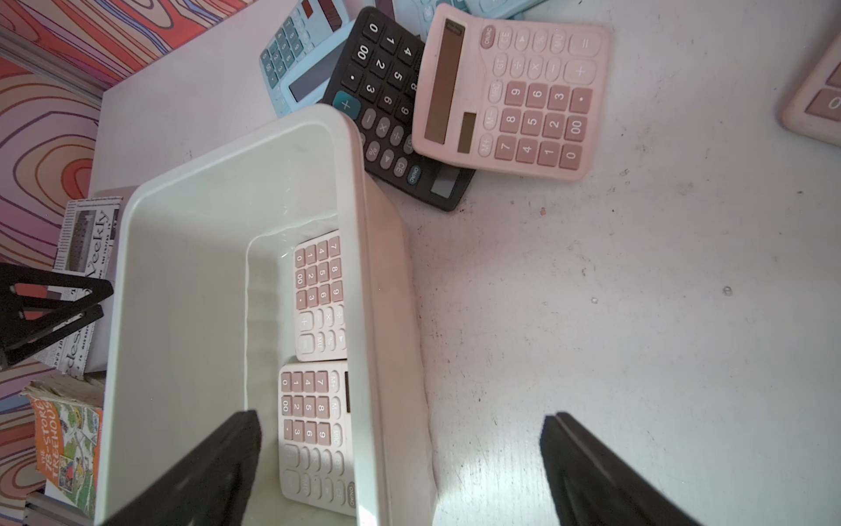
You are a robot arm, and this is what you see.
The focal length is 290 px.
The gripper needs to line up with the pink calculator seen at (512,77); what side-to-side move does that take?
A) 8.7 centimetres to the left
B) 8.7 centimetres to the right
B

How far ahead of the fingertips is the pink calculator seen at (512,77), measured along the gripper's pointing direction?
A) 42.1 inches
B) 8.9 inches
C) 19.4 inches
B

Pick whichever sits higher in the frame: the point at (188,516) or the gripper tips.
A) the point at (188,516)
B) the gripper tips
B

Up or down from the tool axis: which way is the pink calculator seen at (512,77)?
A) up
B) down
A

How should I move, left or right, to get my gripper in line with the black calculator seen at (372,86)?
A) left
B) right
A

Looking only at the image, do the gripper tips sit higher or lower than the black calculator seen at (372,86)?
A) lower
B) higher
A

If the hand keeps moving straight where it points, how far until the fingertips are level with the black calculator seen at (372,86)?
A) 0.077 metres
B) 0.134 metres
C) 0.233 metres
C

